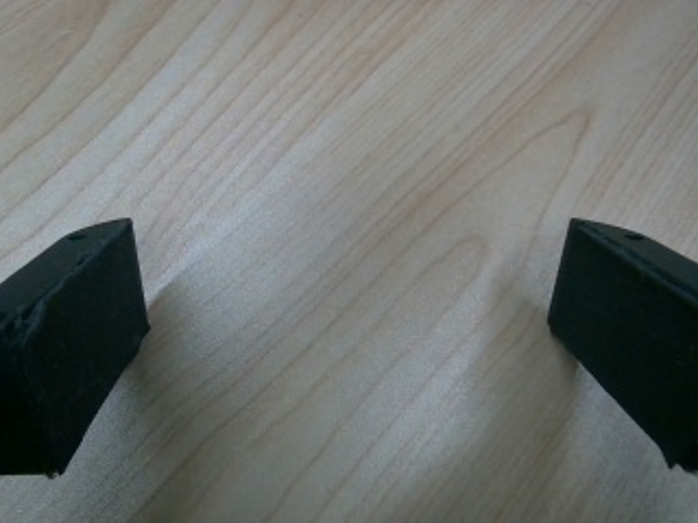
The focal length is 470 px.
Could you estimate how far the spot at x=339, y=480 is from the camera?
A. 6 centimeters
B. 9 centimeters
C. 14 centimeters
B
The spot at x=11, y=480 vs the spot at x=542, y=297, which is nearer the lens?
A. the spot at x=11, y=480
B. the spot at x=542, y=297
A
What distance separates the spot at x=337, y=397 from the camera?
A. 3 centimeters
B. 10 centimeters
C. 5 centimeters
B
Is the spot at x=502, y=415 more distant from the camera than 6 centimeters?
A. No
B. Yes
B
